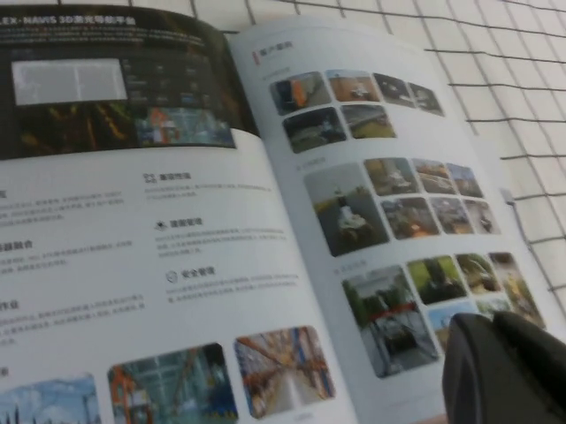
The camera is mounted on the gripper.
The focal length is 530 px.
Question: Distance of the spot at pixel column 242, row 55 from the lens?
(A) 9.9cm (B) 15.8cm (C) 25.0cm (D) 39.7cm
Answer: D

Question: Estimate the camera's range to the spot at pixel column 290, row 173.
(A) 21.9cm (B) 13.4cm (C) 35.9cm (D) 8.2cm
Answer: C

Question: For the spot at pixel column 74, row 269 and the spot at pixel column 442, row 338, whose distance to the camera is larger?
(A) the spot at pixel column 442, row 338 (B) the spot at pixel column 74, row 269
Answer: A

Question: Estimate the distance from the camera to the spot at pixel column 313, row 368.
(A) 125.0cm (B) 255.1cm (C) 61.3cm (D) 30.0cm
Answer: D

